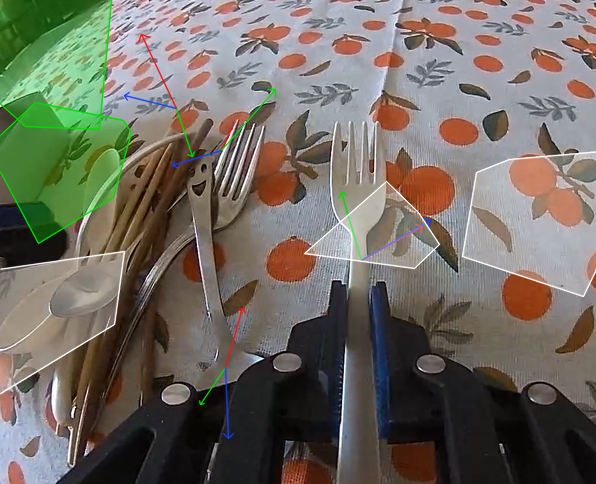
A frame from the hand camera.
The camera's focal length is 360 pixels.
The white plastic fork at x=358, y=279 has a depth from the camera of 130 mm.
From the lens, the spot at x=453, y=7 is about 243 mm away.
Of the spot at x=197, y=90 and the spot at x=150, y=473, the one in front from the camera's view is the spot at x=150, y=473.
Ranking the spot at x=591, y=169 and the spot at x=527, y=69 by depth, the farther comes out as the spot at x=527, y=69.
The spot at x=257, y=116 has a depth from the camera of 207 mm.
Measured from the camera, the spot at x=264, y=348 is 133 mm away.
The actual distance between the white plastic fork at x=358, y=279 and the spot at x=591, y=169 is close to 134 mm.
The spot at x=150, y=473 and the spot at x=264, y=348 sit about 83 mm from each other.
